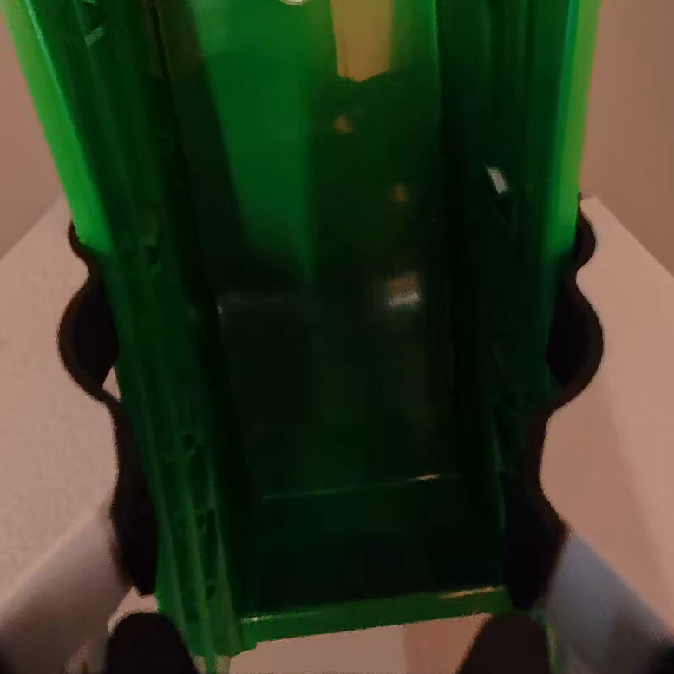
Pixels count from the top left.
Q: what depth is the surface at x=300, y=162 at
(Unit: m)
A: Roughly 0.193 meters from the viewpoint.
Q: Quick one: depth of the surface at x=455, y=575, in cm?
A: It's 21.5 centimeters away.
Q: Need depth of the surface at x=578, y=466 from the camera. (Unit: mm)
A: Roughly 78 millimeters.
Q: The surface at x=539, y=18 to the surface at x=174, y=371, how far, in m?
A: I'd say 0.105 meters.
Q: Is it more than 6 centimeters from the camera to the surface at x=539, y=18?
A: Yes.
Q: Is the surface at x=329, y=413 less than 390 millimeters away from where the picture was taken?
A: Yes.
